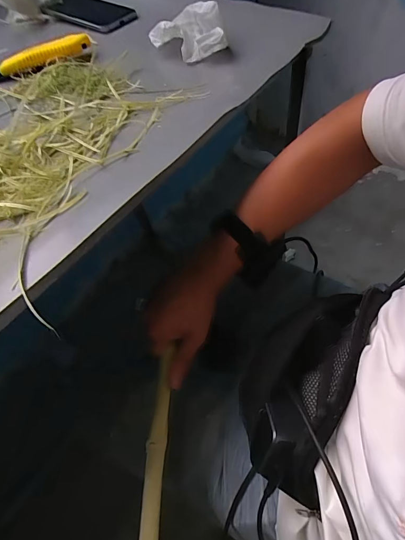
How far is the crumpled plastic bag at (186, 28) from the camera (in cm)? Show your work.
Endpoints: (151, 43), (218, 8)
True size: about 9.8 cm
Size in pixels = sqrt((218 - 151)^2 + (43 - 8)^2) = 76 px
Focal length: about 330 px
Depth = focal length * true size / size in pixels = 330 * 9.8 / 76 = 42.6 cm
